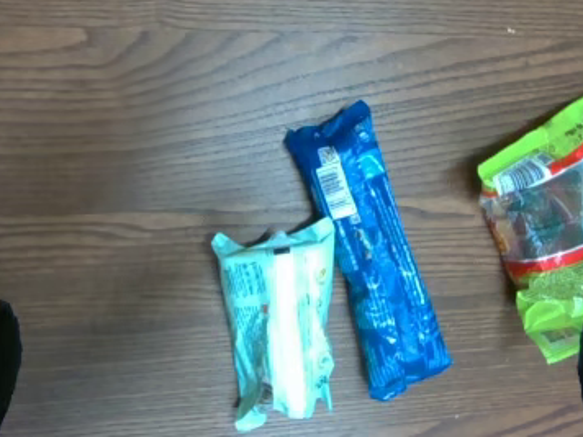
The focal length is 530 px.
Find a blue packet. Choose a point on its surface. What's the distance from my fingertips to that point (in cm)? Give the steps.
Where the fingertips would meet: pixel (286, 332), depth ≈ 9.5 cm
Blue packet: pixel (334, 149), depth ≈ 35.3 cm
Forward = object depth - fingertip depth = 35.3 - 9.5 = 25.8 cm
Right of the fingertips ≈ 2.9 cm
Down from the fingertips ≈ -3.0 cm
Distance = √(forward² + right² + down²) = √(25.8² + 2.9² + (-3.0)²) = 26.1 cm
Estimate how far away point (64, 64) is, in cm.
34.9
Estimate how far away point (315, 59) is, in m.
0.381
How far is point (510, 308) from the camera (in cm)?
40.1
